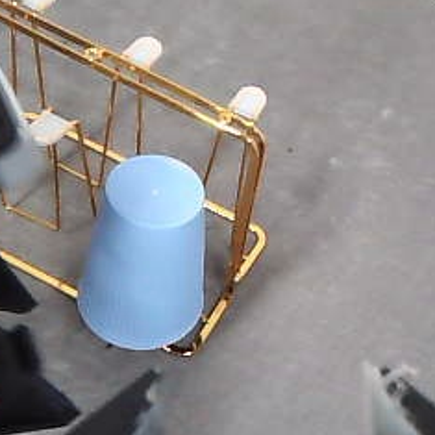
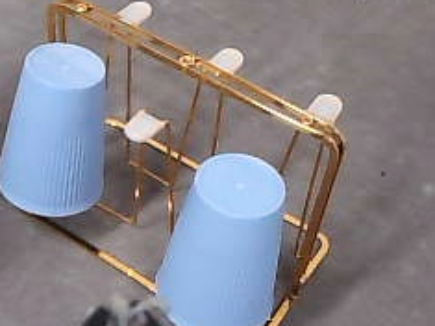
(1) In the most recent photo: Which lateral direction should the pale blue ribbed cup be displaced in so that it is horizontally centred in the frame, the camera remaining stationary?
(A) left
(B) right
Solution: (B) right
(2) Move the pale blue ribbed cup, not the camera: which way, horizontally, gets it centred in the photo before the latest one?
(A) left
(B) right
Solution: (B) right
